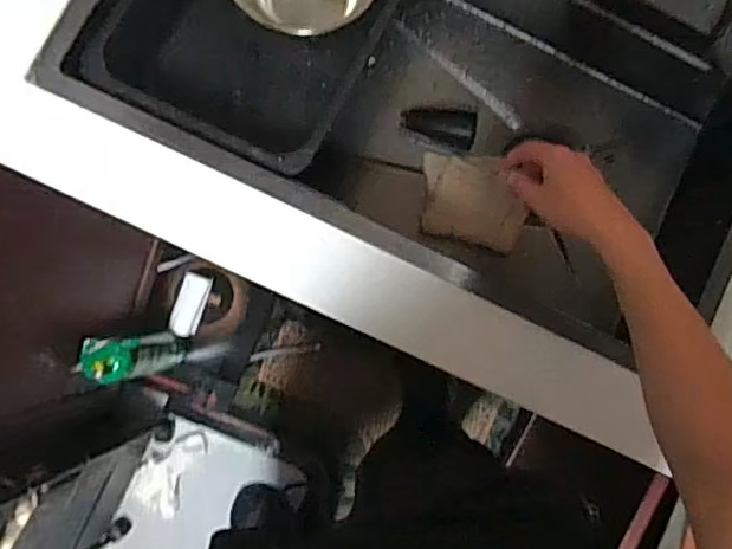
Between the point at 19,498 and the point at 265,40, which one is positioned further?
the point at 19,498

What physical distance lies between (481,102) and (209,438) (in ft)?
3.24

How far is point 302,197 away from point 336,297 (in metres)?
0.11

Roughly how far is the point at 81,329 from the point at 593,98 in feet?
2.97

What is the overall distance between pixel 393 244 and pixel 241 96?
27.5cm

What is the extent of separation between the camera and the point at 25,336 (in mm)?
1061

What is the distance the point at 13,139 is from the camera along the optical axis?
0.72 m

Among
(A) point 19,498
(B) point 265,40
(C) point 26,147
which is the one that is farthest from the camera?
(A) point 19,498

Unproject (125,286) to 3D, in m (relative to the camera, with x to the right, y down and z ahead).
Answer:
(-0.419, 0.017, 1.328)

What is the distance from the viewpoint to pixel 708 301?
67.9cm

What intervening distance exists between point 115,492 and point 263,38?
3.369 ft

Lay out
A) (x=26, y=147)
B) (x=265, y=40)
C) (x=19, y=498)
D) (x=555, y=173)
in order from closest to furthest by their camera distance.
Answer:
(x=555, y=173) → (x=26, y=147) → (x=265, y=40) → (x=19, y=498)

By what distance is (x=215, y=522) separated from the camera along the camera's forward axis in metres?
1.53

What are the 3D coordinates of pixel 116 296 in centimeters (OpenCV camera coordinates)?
(-42.8, 3.3, 130.7)

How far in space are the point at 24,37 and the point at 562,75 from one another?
630 millimetres

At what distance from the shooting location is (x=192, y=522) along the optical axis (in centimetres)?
152.8

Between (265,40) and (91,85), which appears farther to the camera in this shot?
(265,40)

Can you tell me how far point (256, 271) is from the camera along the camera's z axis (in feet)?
2.34

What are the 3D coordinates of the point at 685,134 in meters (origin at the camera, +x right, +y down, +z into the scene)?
(0.453, -0.198, 0.852)

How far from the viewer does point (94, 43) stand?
72.9 cm

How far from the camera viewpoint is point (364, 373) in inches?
60.63

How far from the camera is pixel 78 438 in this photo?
1218 mm
